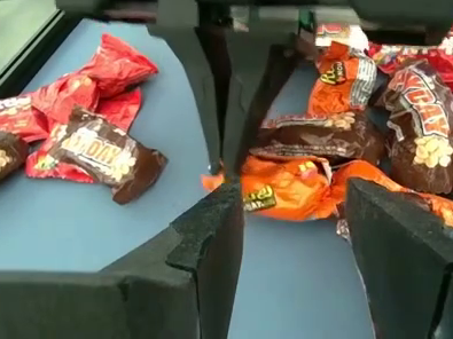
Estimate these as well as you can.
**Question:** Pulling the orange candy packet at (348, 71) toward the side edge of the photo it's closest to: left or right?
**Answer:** right

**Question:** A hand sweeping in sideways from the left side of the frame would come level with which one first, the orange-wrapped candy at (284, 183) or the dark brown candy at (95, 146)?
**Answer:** the dark brown candy

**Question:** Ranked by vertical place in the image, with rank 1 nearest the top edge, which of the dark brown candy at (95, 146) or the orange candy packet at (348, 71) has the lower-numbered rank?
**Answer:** the orange candy packet

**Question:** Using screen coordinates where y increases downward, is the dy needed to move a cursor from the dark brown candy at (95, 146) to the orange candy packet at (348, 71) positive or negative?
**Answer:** negative

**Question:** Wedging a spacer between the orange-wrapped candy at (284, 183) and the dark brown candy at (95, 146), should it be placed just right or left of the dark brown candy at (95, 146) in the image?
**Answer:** right

